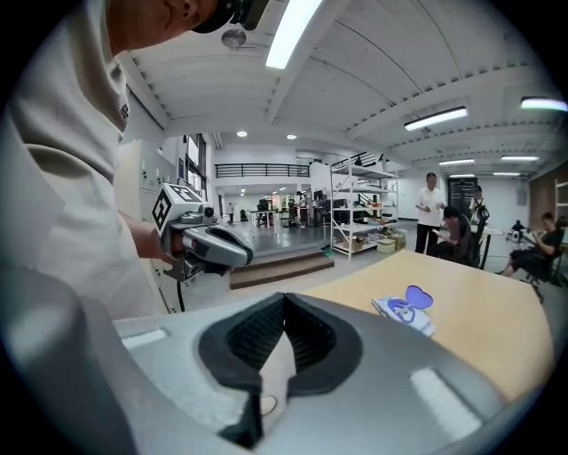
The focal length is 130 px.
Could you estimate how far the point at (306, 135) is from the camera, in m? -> about 2.537m
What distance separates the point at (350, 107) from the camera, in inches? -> about 73.2in
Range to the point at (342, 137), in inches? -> about 109.4in
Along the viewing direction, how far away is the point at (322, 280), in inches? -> about 79.0in
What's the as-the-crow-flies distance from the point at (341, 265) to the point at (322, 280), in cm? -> about 66.5cm
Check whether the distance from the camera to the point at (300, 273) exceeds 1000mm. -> yes
